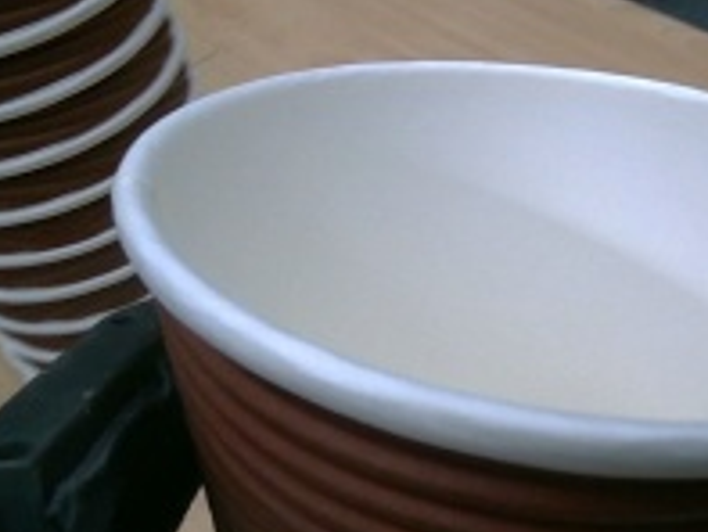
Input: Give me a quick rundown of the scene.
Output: A brown ribbed paper cup with a white rim and pale interior fills most of the view, with a dark gripper finger at its left side. Behind it on the left is a stack of similar brown cups with white rims. Everything is over a light wood-look surface.
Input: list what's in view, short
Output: paper cup, stack of paper cups, dark gripper finger, wood-look surface
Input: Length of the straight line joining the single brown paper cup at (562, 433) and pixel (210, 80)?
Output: Around 47.5 centimeters.
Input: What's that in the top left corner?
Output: a stack of brown paper cups
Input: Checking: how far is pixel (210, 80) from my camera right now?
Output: Somewhere near 49.4 centimeters.
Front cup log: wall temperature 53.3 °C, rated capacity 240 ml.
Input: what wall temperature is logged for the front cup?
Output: 53.3 °C
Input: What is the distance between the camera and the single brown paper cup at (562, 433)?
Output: About 4.7 centimeters.
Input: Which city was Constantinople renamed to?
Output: Constantinople is now called Istanbul.
